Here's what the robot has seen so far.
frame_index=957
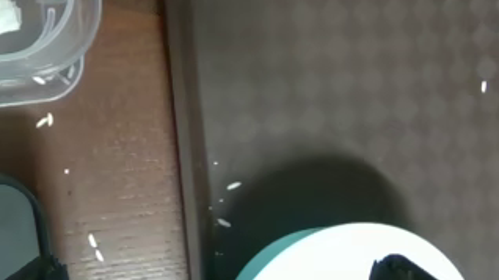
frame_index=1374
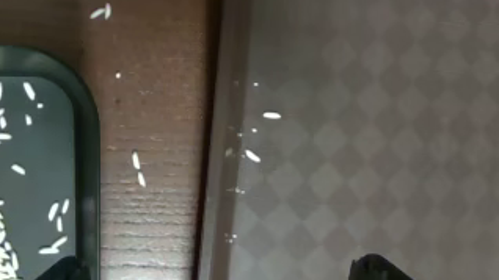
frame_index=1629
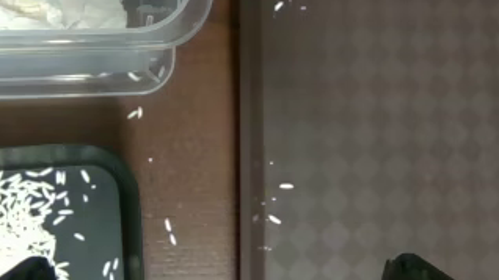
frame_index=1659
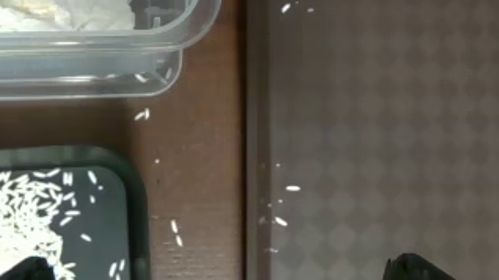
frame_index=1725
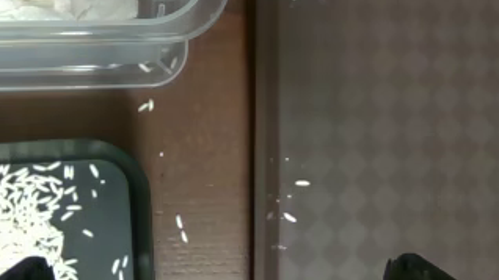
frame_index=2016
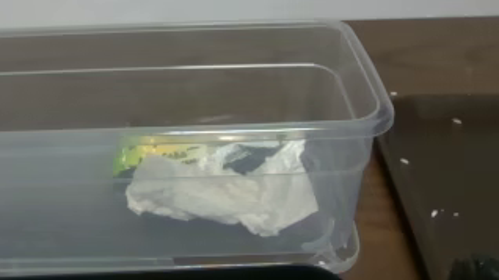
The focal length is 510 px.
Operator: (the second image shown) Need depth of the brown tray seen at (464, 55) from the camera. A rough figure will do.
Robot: 230 mm
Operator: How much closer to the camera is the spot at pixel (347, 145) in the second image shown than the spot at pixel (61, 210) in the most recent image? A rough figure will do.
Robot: 56 mm
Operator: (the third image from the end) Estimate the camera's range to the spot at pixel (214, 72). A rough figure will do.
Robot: 267 mm
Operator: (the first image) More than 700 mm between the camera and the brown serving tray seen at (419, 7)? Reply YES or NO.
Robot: NO
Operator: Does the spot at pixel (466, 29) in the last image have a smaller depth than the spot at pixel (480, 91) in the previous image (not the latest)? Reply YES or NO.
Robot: NO
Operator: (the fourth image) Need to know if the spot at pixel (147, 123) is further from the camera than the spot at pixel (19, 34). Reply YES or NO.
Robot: YES
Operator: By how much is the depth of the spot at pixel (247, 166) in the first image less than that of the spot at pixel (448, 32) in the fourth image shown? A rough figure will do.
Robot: 41 mm
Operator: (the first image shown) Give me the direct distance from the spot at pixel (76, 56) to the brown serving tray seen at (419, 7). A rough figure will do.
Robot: 183 mm
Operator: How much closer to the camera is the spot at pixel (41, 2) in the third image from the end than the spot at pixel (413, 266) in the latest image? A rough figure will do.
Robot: 99 mm
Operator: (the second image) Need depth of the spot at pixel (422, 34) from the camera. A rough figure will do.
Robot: 223 mm
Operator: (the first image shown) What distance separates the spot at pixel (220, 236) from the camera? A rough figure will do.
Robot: 250 mm
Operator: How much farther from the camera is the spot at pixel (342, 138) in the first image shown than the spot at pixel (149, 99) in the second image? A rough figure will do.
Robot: 71 mm
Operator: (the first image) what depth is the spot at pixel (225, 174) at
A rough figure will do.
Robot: 250 mm
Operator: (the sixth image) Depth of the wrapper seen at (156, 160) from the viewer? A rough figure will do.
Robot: 255 mm
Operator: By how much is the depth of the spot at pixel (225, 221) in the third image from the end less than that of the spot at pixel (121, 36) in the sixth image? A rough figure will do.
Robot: 84 mm
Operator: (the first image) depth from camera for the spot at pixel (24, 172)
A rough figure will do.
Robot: 224 mm
